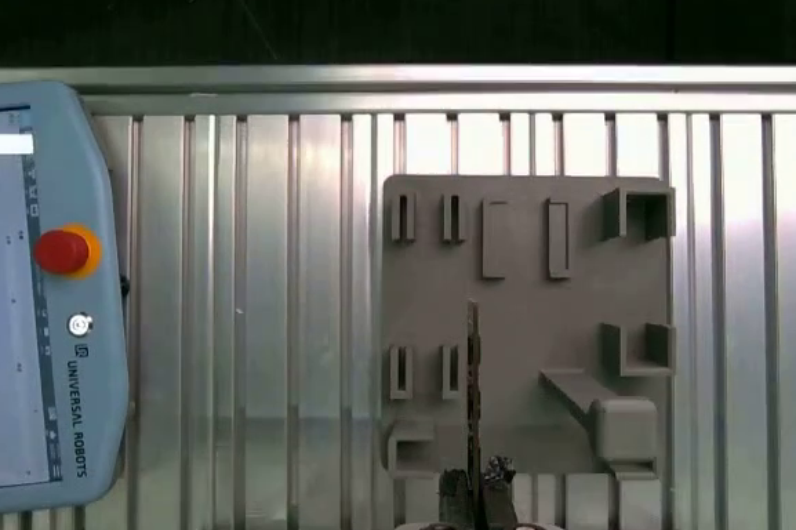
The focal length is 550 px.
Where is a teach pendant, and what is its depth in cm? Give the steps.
Pixel: (53, 286)
Endpoints: (63, 84), (63, 505)
Size in pixels = 505 - 84 = 421 px
Real size ≈ 28.8 cm
Depth = focal length × real size / size in pixels = 550 × 28.8 / 421 = 37.6 cm
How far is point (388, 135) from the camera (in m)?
0.408
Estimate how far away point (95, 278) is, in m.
0.368
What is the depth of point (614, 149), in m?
0.409
